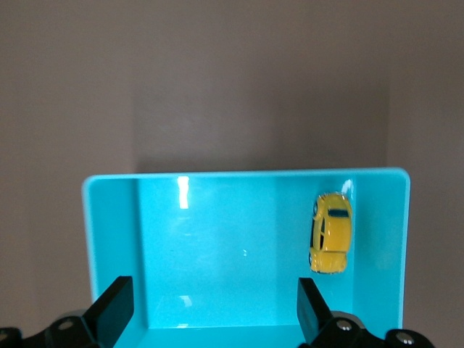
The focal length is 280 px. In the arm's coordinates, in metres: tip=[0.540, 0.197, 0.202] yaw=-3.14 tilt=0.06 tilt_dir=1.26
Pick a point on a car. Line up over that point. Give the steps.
Car: pixel (330, 239)
Going straight down, the gripper lands at: (229, 201)
Error right in the image ~ 0.118 m
Error up in the image ~ -0.035 m
Image right, in the arm's axes = (cos(yaw), sin(yaw)) = (cos(-3.14), sin(-3.14)) = (-1.000, -0.002)
Image up, in the arm's axes = (-sin(yaw), cos(yaw)) = (0.002, -1.000)
Move = error right * image right + error up * image up = 0.118 * (-1.000, -0.002) + (-0.035) * (0.002, -1.000) = (-0.118, 0.035) m
Goal = tip + move = (0.540, 0.197) + (-0.118, 0.035) = (0.422, 0.232) m
Length of the move = sqrt((-0.118)**2 + 0.035**2) = 0.123 m
Already lined up (within 0.02 m)? 0.123 >= 0.02, so no
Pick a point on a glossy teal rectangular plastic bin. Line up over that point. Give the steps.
Glossy teal rectangular plastic bin: pixel (212, 246)
Going straight down, the gripper lands at: (229, 201)
Error right in the image ~ -0.025 m
Error up in the image ~ -0.062 m
Image right, in the arm's axes = (cos(yaw), sin(yaw)) = (cos(-3.14), sin(-3.14)) = (-1.000, -0.002)
Image up, in the arm's axes = (-sin(yaw), cos(yaw)) = (0.002, -1.000)
Move = error right * image right + error up * image up = -0.025 * (-1.000, -0.002) + (-0.062) * (0.002, -1.000) = (0.025, 0.062) m
Goal = tip + move = (0.540, 0.197) + (0.025, 0.062) = (0.565, 0.259) m
Length of the move = sqrt(0.025**2 + 0.062**2) = 0.067 m
Already lined up (within 0.02 m)? 0.067 >= 0.02, so no
